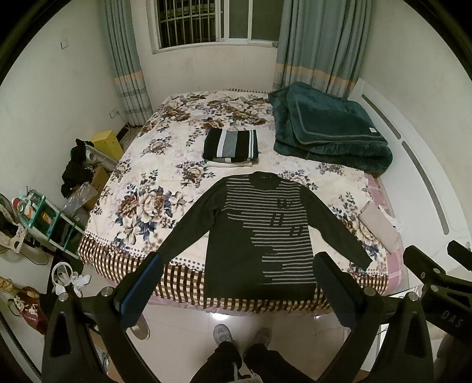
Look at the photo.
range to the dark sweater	0.799 meters
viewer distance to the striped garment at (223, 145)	0.955 meters
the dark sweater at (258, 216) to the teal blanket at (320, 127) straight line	0.602 meters
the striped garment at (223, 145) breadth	0.295 meters
